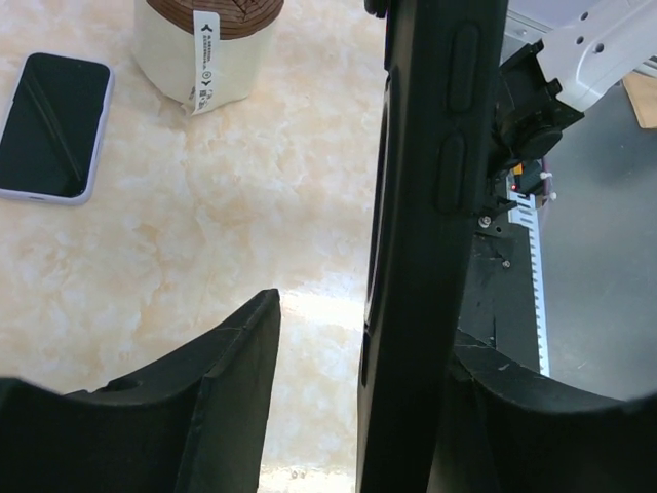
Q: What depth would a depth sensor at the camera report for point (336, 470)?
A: around 36.5 centimeters
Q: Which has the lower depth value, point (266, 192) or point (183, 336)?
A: point (183, 336)
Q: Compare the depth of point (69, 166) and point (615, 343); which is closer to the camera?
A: point (69, 166)
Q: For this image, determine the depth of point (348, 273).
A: around 43.6 centimeters
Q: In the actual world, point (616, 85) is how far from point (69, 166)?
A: around 77.1 centimeters
